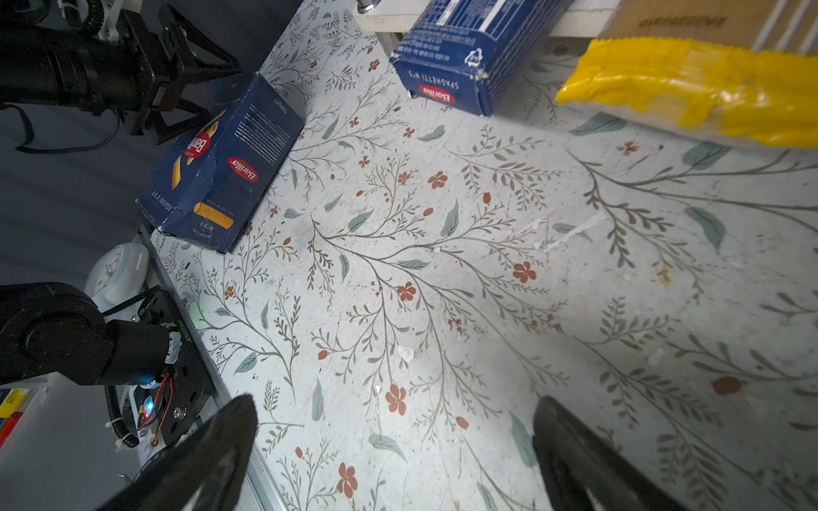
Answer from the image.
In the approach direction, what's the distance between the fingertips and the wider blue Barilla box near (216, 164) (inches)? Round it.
It's 10 inches.
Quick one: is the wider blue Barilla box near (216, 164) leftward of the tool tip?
yes
